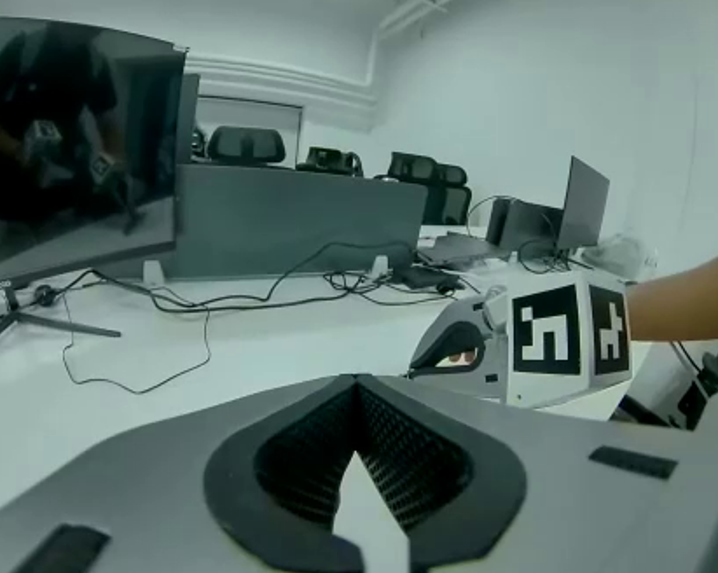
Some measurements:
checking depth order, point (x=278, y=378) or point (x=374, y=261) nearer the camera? point (x=278, y=378)
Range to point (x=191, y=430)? 0.068 m
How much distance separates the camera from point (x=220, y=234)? 0.516 m
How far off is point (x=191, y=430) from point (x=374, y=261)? 0.662 m
